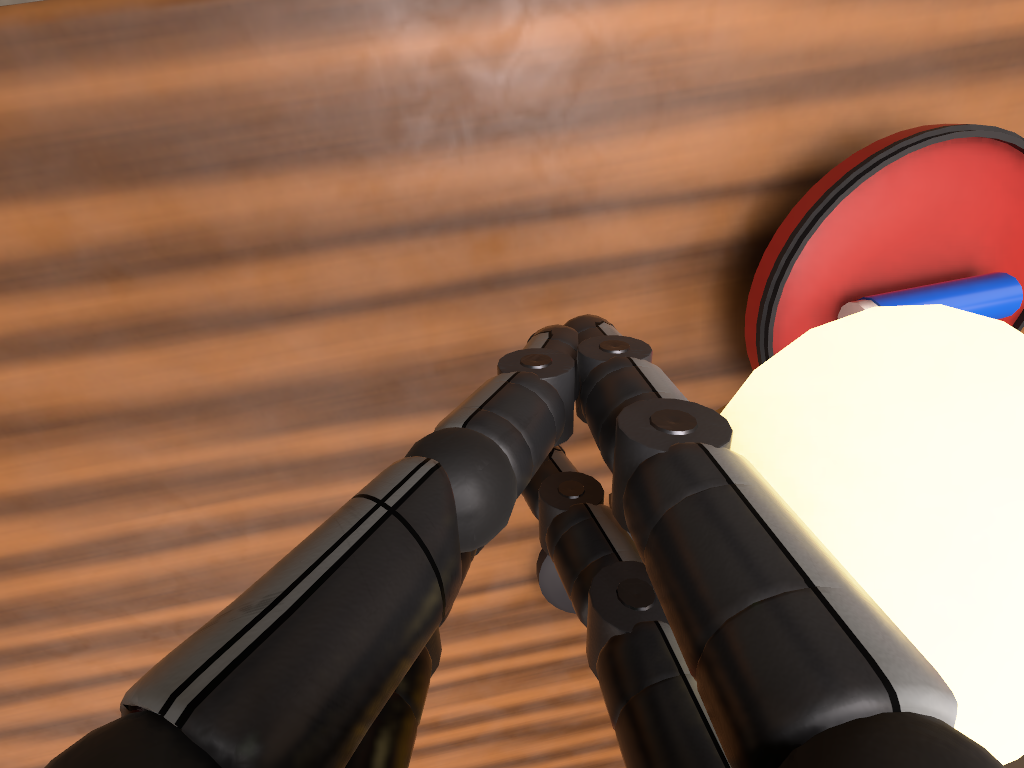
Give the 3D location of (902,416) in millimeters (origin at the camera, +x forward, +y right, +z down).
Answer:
(94, 71, 6)

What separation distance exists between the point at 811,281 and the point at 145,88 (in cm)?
35.6

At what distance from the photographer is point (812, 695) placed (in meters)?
0.042

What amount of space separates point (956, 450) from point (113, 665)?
22.53 inches

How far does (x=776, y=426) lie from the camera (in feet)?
0.302

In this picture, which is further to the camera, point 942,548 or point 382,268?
point 382,268

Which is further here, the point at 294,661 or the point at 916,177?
the point at 916,177

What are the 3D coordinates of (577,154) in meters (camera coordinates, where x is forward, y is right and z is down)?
(0.292, 0.037, -0.131)

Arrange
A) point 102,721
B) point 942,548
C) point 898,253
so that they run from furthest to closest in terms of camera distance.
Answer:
point 102,721, point 898,253, point 942,548

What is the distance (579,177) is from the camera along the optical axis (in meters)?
0.298

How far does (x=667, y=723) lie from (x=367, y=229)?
28.0 cm

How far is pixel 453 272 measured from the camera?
313 mm

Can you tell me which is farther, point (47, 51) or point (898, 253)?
point (898, 253)

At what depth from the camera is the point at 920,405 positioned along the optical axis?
3.69 inches

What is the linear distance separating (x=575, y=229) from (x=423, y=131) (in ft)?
0.336

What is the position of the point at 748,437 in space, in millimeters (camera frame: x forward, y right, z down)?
(92, 42, 10)

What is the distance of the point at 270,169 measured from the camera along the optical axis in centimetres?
27.3

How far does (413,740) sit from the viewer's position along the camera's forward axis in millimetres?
82

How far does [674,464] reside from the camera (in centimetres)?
7.0

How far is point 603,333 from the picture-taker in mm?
120

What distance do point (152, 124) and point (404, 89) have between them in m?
0.127

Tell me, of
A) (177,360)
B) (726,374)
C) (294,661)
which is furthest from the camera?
(726,374)

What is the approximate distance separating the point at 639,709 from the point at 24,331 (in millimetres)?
376
